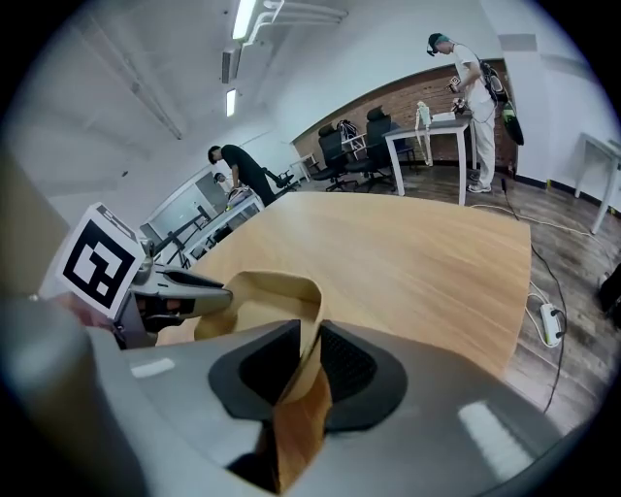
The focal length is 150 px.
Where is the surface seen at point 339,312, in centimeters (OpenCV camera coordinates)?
(2.8, 6.2, 13.6)

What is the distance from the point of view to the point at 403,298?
116 mm

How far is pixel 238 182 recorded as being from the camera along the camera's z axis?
1.811 metres

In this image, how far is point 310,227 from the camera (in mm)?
293

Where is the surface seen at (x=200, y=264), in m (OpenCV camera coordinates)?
(-0.443, 0.062, 0.503)

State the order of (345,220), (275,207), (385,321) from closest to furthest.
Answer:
1. (385,321)
2. (345,220)
3. (275,207)

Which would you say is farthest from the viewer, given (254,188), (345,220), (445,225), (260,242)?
(254,188)

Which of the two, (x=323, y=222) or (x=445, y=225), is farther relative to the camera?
(x=323, y=222)

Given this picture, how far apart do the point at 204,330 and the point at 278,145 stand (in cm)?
555.0

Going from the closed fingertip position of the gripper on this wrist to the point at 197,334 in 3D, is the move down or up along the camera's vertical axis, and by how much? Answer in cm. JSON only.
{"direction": "down", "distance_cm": 4.9}

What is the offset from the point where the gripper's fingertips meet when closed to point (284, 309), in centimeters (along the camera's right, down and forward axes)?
(-2.1, 1.1, 4.1)

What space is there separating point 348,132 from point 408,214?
125.51 inches

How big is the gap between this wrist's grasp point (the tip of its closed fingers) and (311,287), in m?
0.033

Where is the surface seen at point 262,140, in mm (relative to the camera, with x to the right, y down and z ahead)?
(-1564, -3511, 3955)

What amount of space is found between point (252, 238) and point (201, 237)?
158.7 cm

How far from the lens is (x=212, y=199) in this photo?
498.1 centimetres

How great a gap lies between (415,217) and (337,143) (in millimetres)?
2449

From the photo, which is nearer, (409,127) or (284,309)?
(284,309)

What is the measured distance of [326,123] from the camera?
2.740 metres

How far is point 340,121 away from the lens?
230.3cm

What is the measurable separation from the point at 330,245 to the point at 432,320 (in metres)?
0.161

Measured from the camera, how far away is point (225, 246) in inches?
19.87

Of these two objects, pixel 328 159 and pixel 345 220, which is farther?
pixel 328 159

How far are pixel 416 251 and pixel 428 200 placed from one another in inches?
4.57

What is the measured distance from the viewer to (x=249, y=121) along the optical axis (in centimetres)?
351.2

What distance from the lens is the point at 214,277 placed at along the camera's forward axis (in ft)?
1.122

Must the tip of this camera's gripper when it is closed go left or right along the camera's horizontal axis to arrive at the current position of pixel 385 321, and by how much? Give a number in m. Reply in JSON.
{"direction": "right", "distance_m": 0.070}
